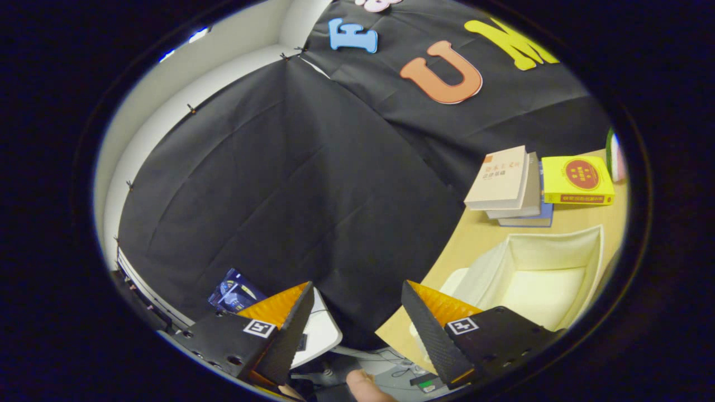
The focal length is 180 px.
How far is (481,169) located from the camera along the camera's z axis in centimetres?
55.0

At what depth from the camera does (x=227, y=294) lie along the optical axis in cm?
59.1

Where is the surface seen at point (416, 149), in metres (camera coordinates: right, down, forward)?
(0.305, -0.353, 0.943)

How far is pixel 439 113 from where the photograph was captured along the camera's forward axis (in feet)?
2.23

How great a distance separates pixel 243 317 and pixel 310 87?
1.12m

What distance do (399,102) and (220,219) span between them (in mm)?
1109

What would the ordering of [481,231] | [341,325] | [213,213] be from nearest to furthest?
[481,231] → [213,213] → [341,325]

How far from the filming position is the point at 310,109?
786mm

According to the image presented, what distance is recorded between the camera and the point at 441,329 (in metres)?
0.06

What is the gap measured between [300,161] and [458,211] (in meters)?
0.96

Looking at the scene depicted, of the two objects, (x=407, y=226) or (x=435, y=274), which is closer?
(x=435, y=274)

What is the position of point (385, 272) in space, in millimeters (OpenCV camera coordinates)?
(123, 420, 906)

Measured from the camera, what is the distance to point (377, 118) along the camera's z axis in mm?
887

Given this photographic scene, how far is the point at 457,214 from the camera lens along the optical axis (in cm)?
100.3

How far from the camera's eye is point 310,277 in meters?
0.82

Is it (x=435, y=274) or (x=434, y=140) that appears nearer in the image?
(x=435, y=274)

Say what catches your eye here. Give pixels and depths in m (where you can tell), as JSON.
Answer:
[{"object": "cream storage box", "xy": [537, 273]}, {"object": "yellow book", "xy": [578, 182]}, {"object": "blue packet", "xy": [234, 290]}, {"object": "wooden table", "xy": [475, 234], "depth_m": 0.508}]

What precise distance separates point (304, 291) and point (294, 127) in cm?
89.4
